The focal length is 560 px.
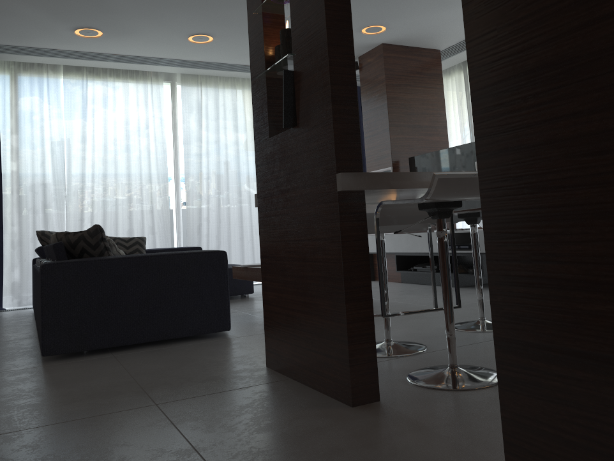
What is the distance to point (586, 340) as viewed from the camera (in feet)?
3.55

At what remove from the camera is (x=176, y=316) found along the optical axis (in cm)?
323

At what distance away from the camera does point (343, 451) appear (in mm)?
1526

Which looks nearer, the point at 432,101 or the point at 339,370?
the point at 339,370

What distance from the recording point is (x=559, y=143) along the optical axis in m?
1.10

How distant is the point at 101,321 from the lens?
3.05m

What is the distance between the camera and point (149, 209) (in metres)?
6.47

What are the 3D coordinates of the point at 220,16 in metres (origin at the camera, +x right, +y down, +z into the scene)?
(-0.78, -1.92, 4.91)

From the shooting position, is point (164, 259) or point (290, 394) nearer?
point (290, 394)

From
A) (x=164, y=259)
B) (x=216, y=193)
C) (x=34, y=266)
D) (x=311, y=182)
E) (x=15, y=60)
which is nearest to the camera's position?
(x=311, y=182)

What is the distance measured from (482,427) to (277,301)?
39.6 inches

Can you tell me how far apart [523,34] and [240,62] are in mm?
5472

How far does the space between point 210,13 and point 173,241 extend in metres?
2.86

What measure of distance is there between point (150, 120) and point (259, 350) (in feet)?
14.3

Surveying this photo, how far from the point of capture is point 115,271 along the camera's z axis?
309cm

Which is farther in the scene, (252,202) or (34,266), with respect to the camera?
(252,202)

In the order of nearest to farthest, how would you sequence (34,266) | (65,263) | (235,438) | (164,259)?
(235,438)
(65,263)
(164,259)
(34,266)

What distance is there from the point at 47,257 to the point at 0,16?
2147 millimetres

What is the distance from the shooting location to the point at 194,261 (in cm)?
329

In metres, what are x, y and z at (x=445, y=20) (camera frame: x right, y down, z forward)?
(1.36, -2.05, 5.35)

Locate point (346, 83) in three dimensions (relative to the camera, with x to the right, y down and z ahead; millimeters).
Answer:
(138, -507, 1917)

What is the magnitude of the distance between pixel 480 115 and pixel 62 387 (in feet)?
6.62

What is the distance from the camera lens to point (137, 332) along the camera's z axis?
3.14m
